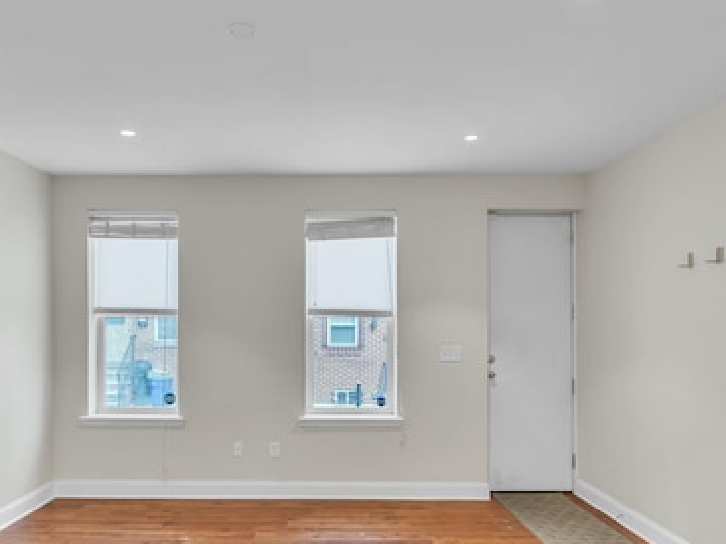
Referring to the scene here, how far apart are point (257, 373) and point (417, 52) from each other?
283cm

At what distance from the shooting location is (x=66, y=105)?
3146mm

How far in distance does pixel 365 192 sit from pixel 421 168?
49 centimetres

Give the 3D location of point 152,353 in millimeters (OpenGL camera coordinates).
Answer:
(-1739, -684, -4606)

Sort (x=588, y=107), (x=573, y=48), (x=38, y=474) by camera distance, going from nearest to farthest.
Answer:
(x=573, y=48) < (x=588, y=107) < (x=38, y=474)

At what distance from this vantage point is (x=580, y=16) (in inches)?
95.9

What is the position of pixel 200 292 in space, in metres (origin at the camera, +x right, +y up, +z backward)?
(-1.33, -0.18, -4.62)

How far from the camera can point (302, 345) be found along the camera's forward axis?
463 centimetres

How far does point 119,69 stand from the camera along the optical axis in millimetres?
2740

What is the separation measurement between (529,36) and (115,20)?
5.50 ft

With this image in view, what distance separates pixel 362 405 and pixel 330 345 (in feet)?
1.82

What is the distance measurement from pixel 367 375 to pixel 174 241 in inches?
76.1

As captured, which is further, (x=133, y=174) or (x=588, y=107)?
(x=133, y=174)

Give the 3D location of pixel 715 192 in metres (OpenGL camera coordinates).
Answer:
(1.89, 0.41, -3.36)

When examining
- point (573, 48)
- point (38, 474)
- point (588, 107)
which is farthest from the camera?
point (38, 474)

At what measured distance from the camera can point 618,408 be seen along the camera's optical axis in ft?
13.8

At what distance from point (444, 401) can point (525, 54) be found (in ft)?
9.17

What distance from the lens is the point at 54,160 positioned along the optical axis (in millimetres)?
4197

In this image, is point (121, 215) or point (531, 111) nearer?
point (531, 111)

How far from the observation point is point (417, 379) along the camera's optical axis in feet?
15.4

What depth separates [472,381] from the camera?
4.72m

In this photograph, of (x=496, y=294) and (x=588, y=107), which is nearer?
(x=588, y=107)

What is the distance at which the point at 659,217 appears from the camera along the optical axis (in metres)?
3.87
